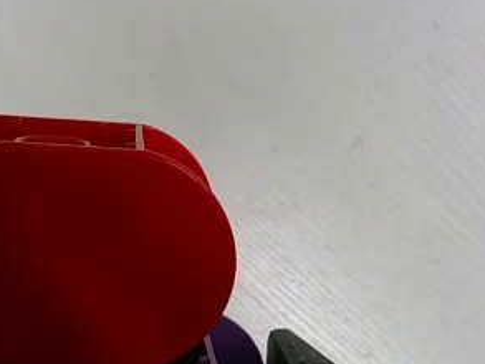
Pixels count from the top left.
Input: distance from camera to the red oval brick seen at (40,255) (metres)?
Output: 0.098 m
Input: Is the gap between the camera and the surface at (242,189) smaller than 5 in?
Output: no
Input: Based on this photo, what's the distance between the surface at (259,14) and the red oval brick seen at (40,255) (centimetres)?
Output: 23.8 cm
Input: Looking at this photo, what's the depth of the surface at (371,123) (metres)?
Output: 0.318 m
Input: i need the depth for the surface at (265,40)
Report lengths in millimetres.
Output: 315 mm
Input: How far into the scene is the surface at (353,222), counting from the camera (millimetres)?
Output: 311 mm
